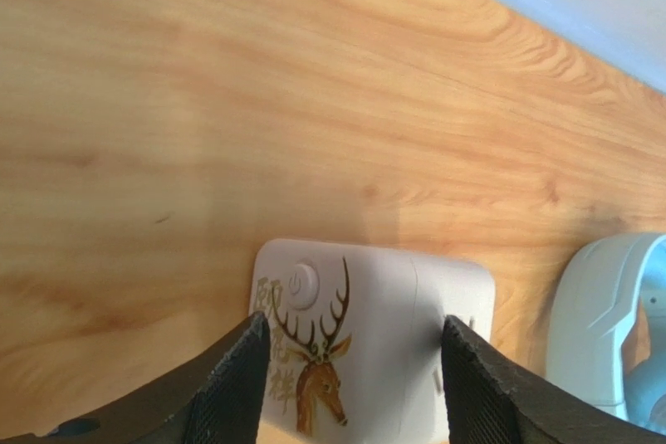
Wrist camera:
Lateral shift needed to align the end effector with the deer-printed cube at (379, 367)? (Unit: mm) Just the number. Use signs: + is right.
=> 7
